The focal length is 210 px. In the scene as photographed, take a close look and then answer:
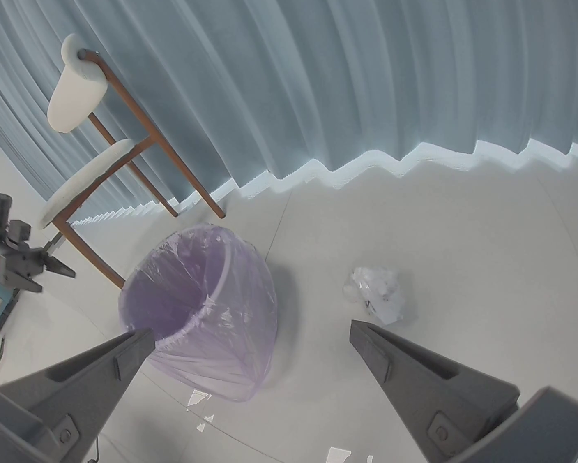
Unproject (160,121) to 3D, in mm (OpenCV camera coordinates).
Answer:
(-491, -434, 677)

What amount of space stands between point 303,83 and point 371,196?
0.366 m

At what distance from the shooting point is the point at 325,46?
45.5 cm

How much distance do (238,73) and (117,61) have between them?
1.626 ft

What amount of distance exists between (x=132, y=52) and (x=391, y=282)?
41.29 inches

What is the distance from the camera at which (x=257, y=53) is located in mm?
503

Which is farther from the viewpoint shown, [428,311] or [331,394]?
[428,311]

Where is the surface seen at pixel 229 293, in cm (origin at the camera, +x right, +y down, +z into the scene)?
(-7.3, 7.7, 25.1)

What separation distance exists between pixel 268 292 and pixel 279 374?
185 mm

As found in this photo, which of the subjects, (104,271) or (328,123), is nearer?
(104,271)

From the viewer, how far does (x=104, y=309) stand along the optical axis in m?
0.663

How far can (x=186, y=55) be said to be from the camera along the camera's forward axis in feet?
1.648

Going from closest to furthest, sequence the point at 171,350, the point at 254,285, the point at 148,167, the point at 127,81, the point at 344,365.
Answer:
the point at 171,350 → the point at 254,285 → the point at 344,365 → the point at 127,81 → the point at 148,167

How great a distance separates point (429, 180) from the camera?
1.862ft

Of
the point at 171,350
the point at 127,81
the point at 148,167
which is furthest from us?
the point at 148,167

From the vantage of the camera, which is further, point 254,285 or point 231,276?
point 254,285

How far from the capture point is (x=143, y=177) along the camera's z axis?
0.790m

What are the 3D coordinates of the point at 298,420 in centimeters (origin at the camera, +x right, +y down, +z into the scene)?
(2.9, 32.3, 29.7)

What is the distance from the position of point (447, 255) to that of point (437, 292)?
93mm

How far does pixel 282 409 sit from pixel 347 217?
478 mm

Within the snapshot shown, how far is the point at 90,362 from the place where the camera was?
0.041 meters

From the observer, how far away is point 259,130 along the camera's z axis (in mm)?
634

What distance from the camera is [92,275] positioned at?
887 mm
